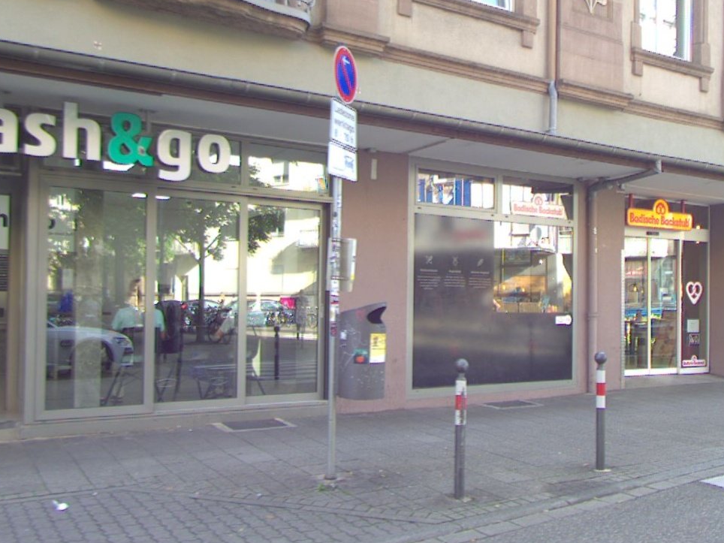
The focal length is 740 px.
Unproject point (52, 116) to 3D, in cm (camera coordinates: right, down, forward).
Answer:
(-286, -138, 691)

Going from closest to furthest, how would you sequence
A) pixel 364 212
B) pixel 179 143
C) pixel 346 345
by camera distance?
1. pixel 346 345
2. pixel 179 143
3. pixel 364 212

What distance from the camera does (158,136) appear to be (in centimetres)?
702

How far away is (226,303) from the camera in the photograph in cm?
799

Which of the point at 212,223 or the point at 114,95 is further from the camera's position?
the point at 212,223

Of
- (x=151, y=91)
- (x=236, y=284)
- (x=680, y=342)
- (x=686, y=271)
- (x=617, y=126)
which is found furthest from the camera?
(x=686, y=271)

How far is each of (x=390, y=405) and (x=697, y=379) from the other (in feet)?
18.1

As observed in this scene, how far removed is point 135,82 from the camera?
21.4 ft

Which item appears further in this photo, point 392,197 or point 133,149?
point 392,197

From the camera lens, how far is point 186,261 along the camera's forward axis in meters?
14.5

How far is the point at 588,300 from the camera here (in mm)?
10417

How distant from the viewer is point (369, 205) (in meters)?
8.73

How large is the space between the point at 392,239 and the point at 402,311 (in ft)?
2.78

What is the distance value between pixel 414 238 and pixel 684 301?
904 cm

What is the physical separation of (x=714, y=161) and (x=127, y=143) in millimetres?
9793

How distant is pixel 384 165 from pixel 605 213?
382 cm

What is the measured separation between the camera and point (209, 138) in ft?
23.1

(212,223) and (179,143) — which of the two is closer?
(179,143)

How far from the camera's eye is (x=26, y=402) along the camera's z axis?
22.9ft

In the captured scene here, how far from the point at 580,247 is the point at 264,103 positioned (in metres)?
5.52

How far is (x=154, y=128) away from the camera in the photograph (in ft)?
23.1

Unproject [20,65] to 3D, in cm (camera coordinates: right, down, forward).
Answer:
(-273, -159, 601)

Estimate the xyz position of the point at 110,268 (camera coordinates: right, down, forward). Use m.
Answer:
(-4.62, -0.05, 13.74)
